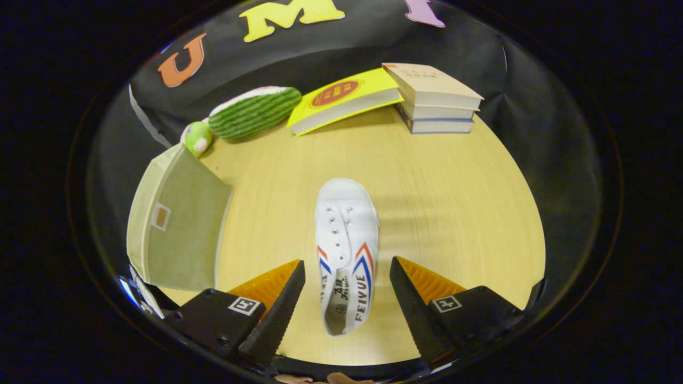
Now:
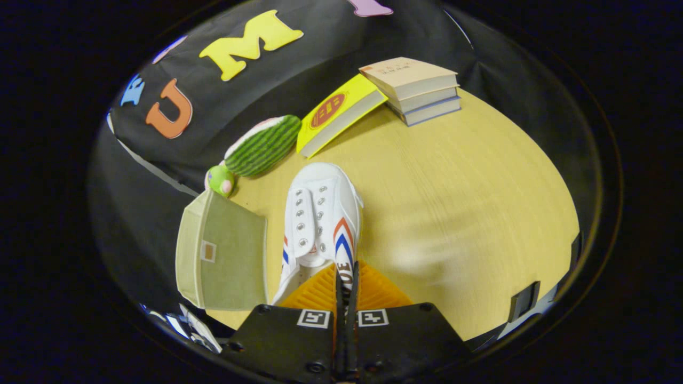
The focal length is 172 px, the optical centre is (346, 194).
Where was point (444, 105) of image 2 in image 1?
[455, 124]
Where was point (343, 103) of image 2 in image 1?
[354, 91]
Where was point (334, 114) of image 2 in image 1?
[340, 99]
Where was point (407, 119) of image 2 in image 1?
[414, 126]
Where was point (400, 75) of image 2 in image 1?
[425, 82]
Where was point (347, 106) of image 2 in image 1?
[356, 95]
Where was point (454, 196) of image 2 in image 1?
[438, 214]
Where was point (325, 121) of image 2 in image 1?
[328, 103]
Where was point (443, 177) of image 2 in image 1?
[432, 193]
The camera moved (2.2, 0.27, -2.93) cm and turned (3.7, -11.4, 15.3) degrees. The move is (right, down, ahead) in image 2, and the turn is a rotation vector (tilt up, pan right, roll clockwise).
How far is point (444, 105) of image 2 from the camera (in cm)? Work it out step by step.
Match in image 1: (455, 124)
Lens distortion: too large to triangulate
Depth ~ 28.4 cm
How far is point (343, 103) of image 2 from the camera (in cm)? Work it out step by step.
Match in image 1: (354, 91)
Lens distortion: too large to triangulate
Depth ~ 34.8 cm
